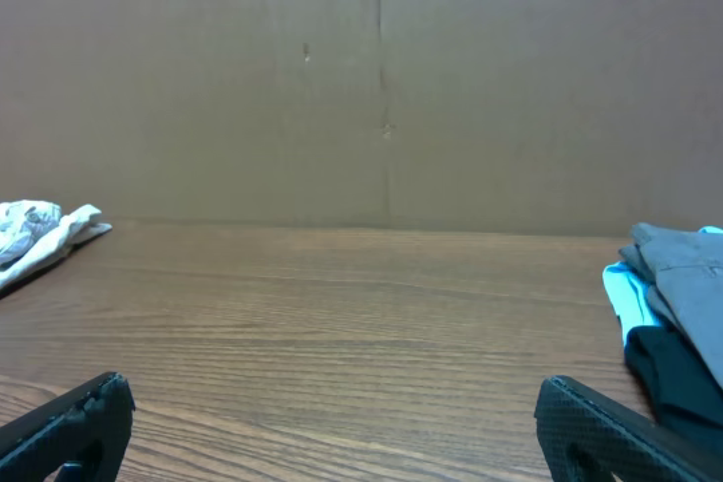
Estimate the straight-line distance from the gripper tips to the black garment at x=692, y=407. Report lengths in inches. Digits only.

11.9

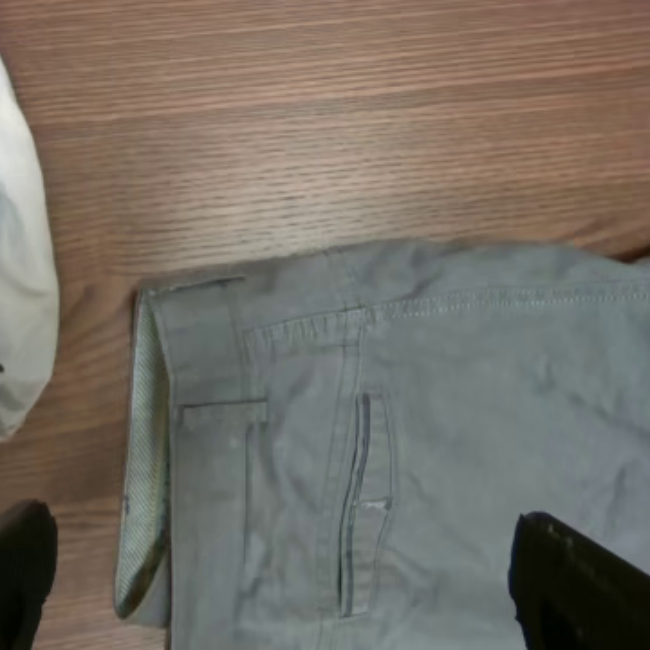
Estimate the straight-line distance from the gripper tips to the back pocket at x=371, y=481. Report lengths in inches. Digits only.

10.8

